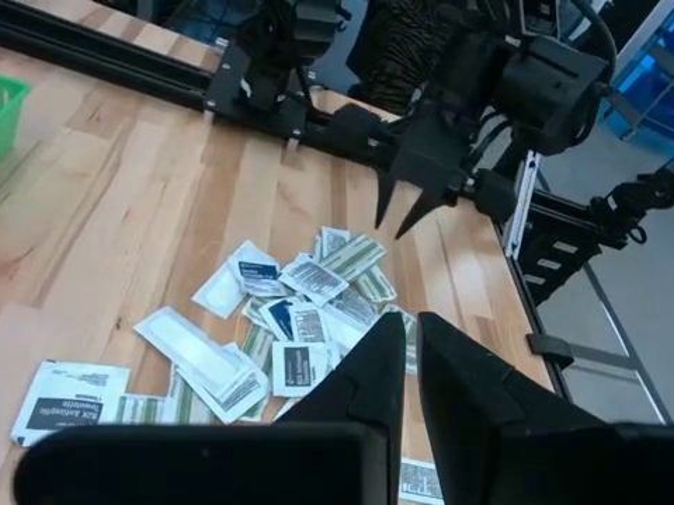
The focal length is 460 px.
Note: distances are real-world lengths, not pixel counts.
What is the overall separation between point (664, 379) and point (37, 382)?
7.879ft

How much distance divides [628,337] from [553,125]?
7.185 feet

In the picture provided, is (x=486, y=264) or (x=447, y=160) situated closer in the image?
(x=447, y=160)

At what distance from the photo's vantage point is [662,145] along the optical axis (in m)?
3.89

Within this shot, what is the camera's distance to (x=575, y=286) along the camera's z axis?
220.4cm

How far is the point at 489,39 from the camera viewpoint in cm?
34.8

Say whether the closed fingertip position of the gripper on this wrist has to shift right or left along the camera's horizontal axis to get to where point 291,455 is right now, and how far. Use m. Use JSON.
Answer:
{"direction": "left", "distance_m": 0.022}

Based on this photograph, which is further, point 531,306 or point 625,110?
point 625,110

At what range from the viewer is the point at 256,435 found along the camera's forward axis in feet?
0.12

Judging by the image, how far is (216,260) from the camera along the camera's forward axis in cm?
42.6

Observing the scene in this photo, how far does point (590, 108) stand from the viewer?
0.34m

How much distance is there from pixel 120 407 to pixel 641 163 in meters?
4.47

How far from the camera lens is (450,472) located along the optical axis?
7.8 cm

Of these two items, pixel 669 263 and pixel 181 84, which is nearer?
pixel 181 84

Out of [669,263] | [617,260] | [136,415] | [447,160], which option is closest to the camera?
[136,415]

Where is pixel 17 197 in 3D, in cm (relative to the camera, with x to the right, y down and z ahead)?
(-26.6, -4.6, 39.8)

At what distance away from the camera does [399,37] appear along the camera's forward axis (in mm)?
1774

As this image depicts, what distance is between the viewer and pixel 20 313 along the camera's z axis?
331mm

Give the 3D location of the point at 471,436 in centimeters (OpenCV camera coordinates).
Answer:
(2.0, 2.8, 6.6)

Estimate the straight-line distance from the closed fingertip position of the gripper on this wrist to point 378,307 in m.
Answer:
0.35

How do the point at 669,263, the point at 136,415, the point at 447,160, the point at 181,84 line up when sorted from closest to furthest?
the point at 136,415, the point at 447,160, the point at 181,84, the point at 669,263

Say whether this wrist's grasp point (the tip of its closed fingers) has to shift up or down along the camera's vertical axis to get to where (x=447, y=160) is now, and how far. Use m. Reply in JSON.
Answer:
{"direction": "up", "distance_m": 0.093}

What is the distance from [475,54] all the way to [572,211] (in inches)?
18.87

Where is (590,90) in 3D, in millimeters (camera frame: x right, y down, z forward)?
(191, -122, 329)

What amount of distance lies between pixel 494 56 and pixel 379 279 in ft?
0.77

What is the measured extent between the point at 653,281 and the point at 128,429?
315.7cm

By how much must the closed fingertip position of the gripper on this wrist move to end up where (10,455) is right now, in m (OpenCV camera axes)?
(-0.206, 0.097, 0.165)
